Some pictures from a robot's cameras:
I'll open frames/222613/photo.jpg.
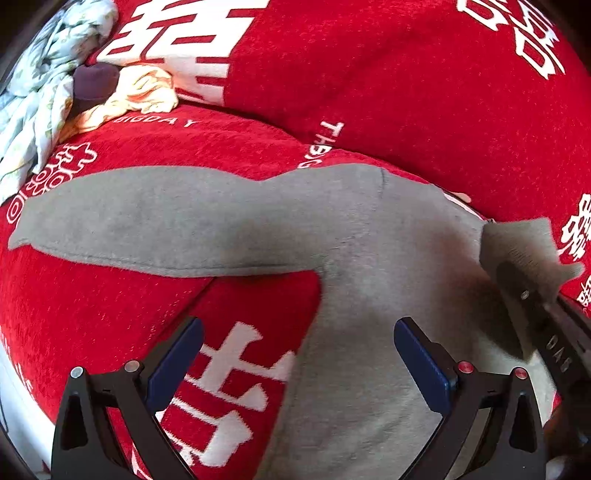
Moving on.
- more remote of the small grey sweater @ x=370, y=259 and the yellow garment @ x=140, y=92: The yellow garment.
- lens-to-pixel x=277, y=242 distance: 179 millimetres.
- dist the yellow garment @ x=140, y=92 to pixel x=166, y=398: 451 millimetres.
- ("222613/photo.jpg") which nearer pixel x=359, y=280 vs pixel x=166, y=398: Pixel x=166, y=398.
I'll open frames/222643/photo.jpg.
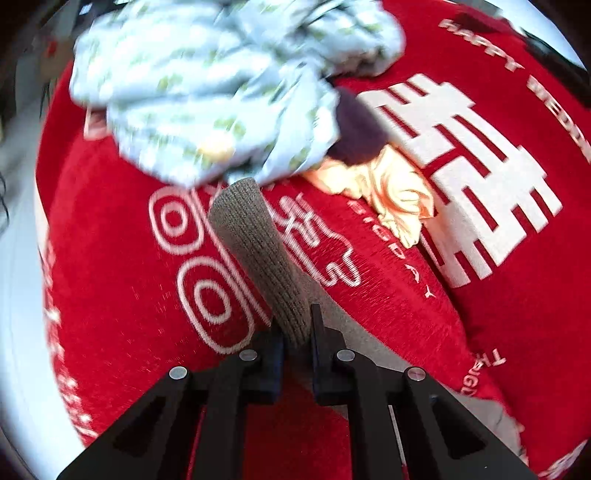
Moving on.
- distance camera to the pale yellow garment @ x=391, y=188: 316 millimetres.
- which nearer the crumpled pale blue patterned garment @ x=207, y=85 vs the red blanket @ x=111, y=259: The red blanket.
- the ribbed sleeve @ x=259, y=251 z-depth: 83 millimetres.
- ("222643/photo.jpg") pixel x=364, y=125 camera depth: 286 millimetres.
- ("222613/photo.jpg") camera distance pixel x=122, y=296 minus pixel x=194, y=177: -72 millimetres.
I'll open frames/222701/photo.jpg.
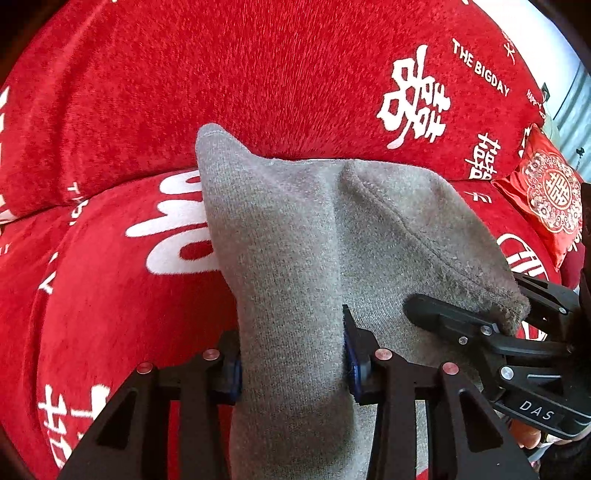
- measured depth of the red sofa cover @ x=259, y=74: 209 millimetres.
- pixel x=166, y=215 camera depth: 248 millimetres.
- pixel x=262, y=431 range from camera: 61 millimetres.
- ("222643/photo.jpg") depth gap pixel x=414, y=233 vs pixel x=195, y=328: 188 millimetres.
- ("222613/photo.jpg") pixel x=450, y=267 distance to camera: 200 millimetres.
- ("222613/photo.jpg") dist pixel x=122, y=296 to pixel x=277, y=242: 134 millimetres.
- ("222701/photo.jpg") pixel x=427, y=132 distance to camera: 335 millimetres.
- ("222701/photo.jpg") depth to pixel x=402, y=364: 69 millimetres.
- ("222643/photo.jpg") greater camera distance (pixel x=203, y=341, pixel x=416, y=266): Pixel x=416, y=266.
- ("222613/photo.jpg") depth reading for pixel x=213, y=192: 201 millimetres.
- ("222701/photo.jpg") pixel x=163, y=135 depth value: 228 millimetres.
